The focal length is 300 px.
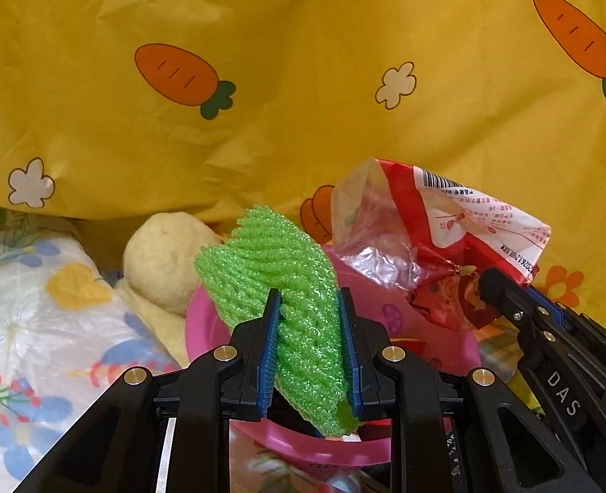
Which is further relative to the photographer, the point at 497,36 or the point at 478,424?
the point at 497,36

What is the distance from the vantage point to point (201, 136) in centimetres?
42.0

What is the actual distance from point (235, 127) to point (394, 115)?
9.79 inches

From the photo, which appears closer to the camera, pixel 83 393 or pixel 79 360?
pixel 83 393

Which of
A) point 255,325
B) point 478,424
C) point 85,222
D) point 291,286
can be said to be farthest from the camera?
point 85,222

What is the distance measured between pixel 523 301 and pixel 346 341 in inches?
3.81

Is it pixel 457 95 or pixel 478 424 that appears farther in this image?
pixel 457 95

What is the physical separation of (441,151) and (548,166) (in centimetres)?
14.1

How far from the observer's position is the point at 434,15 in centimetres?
26.2

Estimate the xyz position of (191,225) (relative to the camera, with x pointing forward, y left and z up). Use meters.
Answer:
(0.365, 0.143, 0.025)

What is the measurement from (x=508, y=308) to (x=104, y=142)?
42.9 cm

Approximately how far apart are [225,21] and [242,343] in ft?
1.365

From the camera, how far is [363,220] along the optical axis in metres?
0.159

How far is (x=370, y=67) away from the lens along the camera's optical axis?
13.38 inches

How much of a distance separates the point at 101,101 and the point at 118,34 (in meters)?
0.092

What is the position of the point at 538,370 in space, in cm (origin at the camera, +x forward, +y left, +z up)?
(7.3, -8.2, -4.6)

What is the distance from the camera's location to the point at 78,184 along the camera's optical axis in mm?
275

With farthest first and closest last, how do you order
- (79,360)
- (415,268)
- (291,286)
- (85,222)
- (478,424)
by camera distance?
(85,222) > (79,360) > (415,268) > (291,286) > (478,424)

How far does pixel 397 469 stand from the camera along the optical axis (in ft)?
0.149

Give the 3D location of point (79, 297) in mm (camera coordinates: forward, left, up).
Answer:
(241, 230, -57)

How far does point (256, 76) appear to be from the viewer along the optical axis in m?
0.396

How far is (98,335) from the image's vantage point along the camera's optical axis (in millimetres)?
223

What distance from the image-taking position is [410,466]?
43mm
